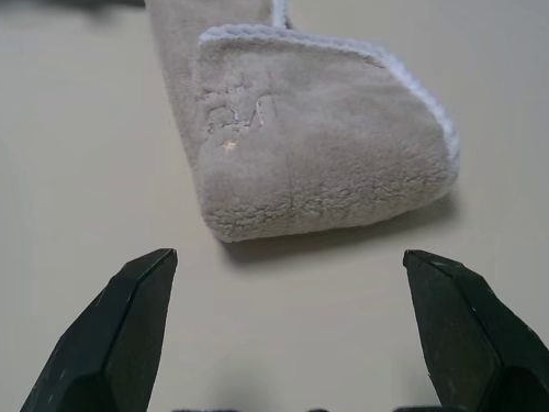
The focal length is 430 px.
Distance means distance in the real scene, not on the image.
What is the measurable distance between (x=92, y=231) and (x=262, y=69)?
127 millimetres

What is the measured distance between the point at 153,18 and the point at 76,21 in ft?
0.22

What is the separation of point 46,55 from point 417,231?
291 mm

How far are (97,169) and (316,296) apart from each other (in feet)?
0.46

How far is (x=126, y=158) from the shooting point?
245mm

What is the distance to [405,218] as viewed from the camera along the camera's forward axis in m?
0.23

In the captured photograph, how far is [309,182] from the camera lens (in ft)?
0.66

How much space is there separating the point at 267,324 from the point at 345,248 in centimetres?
5.6

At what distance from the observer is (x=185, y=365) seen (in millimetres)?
164

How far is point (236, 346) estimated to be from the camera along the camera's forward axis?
0.17 metres

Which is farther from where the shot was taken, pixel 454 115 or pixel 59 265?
pixel 454 115

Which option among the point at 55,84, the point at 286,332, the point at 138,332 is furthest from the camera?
the point at 55,84

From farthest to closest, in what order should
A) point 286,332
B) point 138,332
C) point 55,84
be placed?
point 55,84 → point 286,332 → point 138,332

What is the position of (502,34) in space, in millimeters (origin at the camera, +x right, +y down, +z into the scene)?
(191, -144, 386)

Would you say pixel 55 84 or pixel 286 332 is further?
pixel 55 84

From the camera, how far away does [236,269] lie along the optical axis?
19.7cm

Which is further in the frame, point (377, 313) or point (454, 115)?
point (454, 115)

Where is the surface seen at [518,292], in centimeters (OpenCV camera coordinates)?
(11.0, 3.9, 20.0)

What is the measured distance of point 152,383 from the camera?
0.336 ft

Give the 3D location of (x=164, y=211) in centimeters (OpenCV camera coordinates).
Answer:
(-5.6, 0.3, 21.9)

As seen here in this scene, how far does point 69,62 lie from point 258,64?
0.16m

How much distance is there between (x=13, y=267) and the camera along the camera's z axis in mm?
189

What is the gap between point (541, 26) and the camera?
0.40m
